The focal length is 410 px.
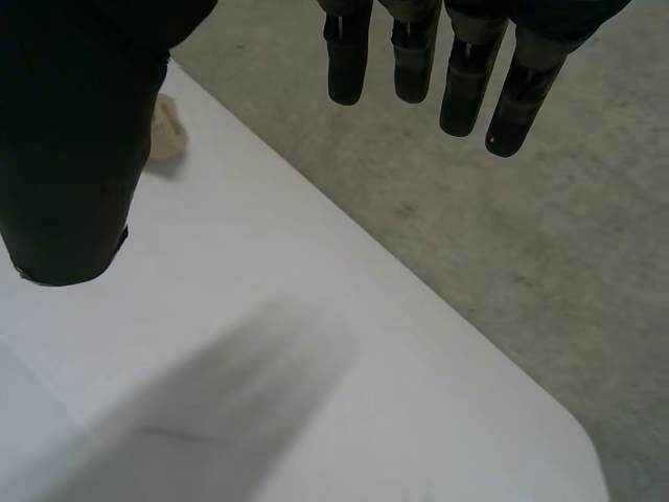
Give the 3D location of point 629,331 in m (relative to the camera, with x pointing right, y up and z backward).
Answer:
(0.432, -0.120, -0.589)

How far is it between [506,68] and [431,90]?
10.7 cm

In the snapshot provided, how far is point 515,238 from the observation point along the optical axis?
62.2 cm

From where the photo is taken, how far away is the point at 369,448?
0.329 meters

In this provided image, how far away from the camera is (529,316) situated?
2.098 ft

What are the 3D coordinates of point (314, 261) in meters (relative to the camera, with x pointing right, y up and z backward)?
(-0.021, -0.018, -0.513)

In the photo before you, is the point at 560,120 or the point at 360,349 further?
the point at 560,120

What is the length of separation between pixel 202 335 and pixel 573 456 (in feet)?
1.684

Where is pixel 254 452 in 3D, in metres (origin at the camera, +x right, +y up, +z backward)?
(-0.050, -0.134, -0.269)

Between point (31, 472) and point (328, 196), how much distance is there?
58.5 centimetres

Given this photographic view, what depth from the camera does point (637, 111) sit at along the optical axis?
0.530m

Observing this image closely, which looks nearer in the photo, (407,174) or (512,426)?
(512,426)

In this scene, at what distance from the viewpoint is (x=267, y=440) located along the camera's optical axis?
0.919 feet

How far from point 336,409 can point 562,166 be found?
1.545 feet

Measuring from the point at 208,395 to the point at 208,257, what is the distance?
150 mm

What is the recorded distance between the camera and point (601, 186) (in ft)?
1.848

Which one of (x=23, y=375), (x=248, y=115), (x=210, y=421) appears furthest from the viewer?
(x=248, y=115)

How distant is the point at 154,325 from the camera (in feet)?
0.977

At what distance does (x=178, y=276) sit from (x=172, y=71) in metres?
0.545

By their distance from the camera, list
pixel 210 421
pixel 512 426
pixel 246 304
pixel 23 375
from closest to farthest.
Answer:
pixel 23 375, pixel 210 421, pixel 246 304, pixel 512 426

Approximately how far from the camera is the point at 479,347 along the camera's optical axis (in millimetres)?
621

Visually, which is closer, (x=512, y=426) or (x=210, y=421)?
(x=210, y=421)

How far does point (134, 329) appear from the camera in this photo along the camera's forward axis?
28.5 centimetres
